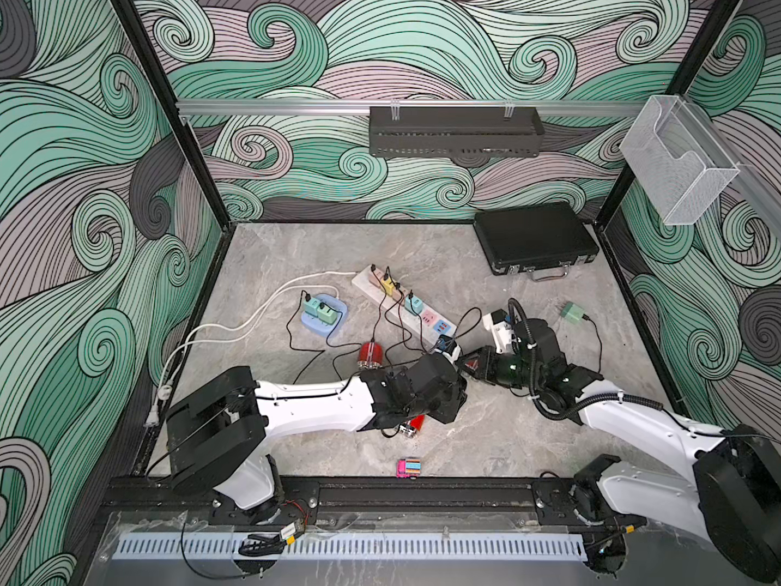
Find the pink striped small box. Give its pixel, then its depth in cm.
(405, 467), 76.5 cm
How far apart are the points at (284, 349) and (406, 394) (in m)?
0.44
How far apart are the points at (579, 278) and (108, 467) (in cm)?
116.9
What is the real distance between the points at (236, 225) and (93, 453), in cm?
68.7
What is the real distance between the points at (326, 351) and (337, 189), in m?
0.49
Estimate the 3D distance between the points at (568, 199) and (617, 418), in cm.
82.1
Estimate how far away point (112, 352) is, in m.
0.79
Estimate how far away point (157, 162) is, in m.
0.94
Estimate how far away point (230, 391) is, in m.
0.45
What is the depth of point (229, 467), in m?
0.44
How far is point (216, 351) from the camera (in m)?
0.97
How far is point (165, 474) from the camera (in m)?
0.79
